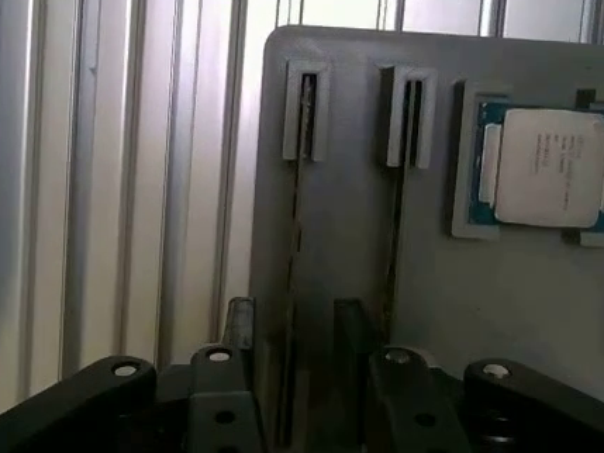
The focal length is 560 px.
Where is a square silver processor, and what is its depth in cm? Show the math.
Location: (554, 149)
Opposite edges: (545, 110), (545, 225)
Apparent span = 225 - 110 = 115 px
True span ≈ 4.2 cm
Distance from the camera = focal length · true span / apparent span = 560 · 4.2 / 115 = 20.5 cm
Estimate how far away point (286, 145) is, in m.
0.193
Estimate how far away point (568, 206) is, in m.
0.199
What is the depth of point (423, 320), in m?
0.216
